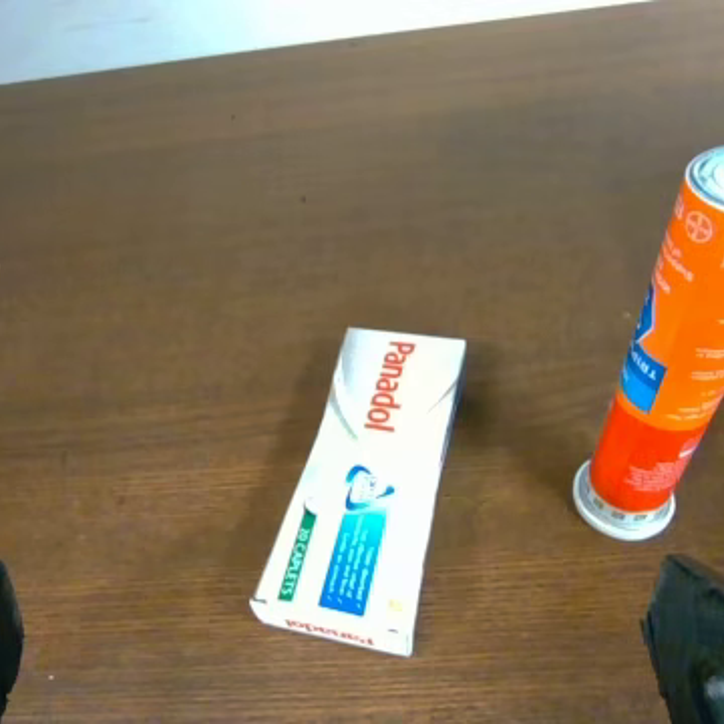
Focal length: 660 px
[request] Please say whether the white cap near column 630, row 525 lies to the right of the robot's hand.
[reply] yes
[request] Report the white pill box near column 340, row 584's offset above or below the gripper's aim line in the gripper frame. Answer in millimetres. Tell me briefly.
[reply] Go 79 mm down.
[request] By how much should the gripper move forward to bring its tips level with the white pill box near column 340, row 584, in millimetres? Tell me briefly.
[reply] Close to 81 mm.
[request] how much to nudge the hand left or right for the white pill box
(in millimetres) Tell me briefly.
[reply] That's 1 mm to the right.
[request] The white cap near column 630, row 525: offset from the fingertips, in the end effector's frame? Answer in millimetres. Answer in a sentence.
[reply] Go 102 mm to the right, 78 mm down and 108 mm forward.
